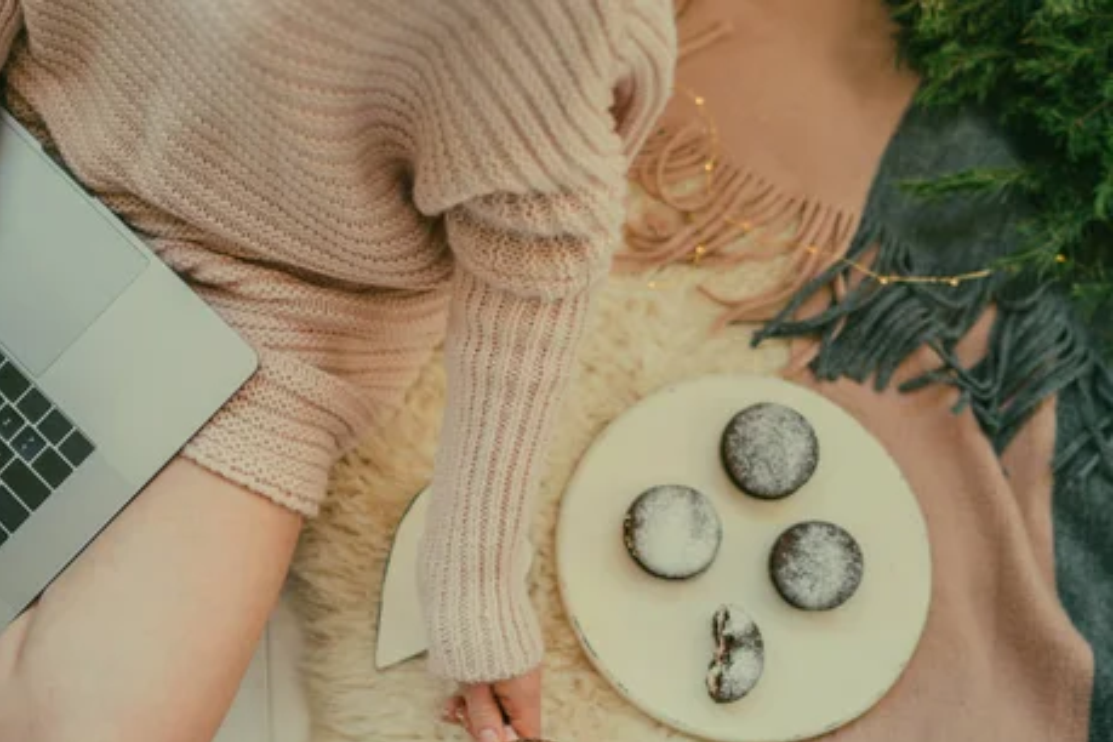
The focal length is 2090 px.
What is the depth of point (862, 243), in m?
1.66
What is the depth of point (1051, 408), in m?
1.62
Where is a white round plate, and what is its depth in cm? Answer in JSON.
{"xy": [680, 614], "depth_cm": 156.7}
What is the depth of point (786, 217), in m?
1.66
